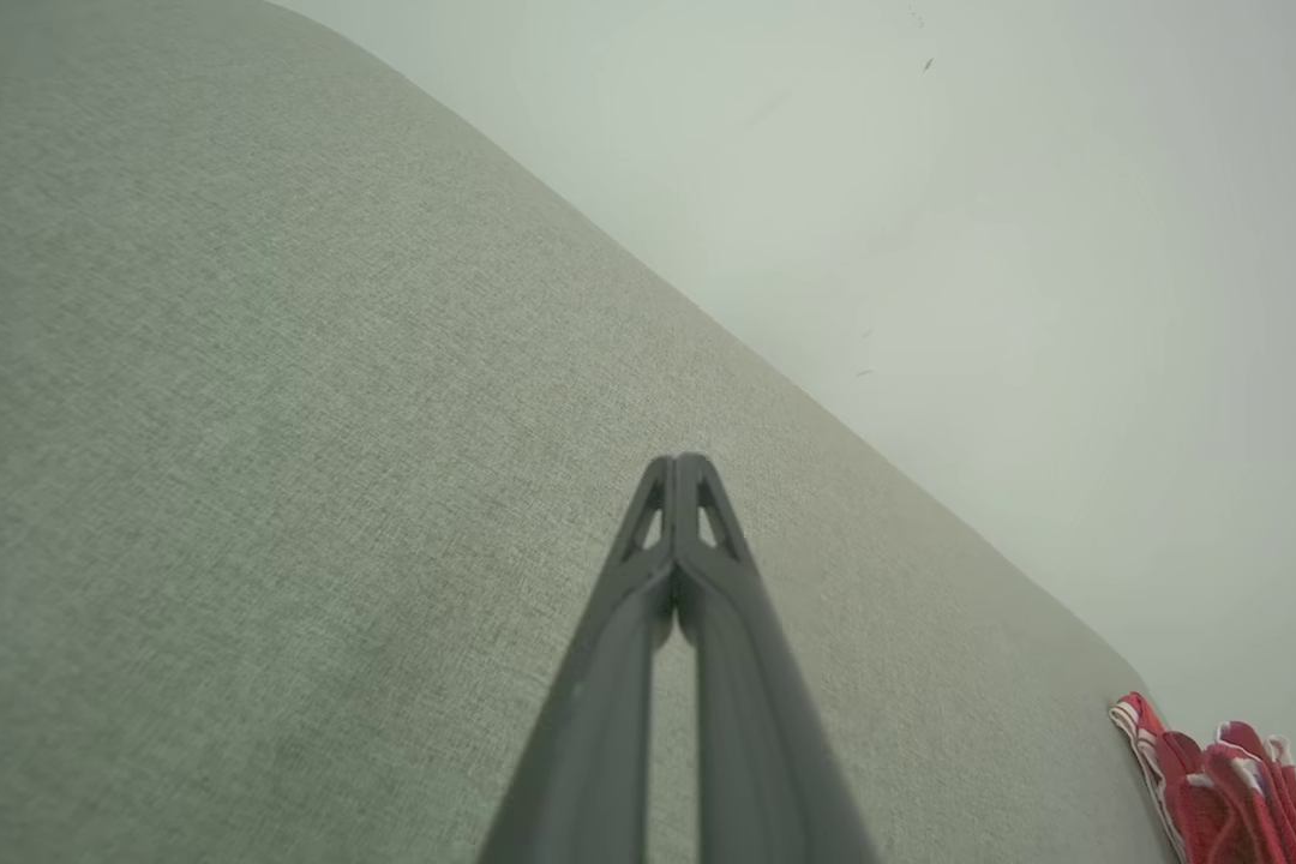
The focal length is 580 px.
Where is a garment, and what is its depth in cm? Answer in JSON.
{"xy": [1219, 780], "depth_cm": 36.0}
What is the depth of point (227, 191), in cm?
21.5
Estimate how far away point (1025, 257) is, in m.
0.573
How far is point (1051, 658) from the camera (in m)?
0.441
